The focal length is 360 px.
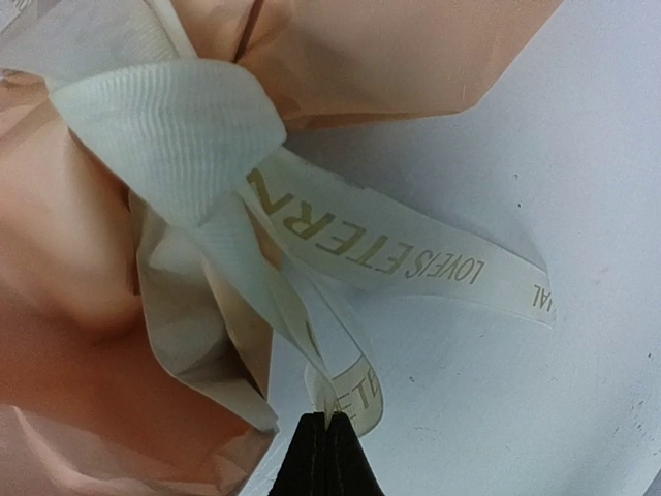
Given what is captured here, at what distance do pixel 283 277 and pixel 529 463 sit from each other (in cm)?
17.7

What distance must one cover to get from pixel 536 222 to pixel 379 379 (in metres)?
0.101

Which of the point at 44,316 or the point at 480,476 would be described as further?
the point at 480,476

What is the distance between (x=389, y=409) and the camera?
0.449ft

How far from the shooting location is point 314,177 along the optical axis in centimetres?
12.7

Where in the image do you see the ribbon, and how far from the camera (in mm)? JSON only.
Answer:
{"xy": [404, 254], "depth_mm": 133}

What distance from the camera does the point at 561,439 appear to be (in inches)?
6.25

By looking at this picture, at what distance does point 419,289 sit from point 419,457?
3.17 inches

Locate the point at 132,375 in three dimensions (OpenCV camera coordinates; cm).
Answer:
(-4.4, 2.9, 7.0)

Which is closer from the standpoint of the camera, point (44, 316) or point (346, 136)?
point (44, 316)

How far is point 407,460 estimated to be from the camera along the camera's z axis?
0.140 m

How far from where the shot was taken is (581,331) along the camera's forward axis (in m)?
0.156

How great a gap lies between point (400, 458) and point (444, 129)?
5.68 inches

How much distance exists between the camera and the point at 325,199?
0.128 m

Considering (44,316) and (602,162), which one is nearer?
(44,316)

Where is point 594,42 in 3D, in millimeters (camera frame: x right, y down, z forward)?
(172, -131, 154)

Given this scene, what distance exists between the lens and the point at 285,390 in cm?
13.0

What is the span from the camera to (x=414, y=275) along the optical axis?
134 mm
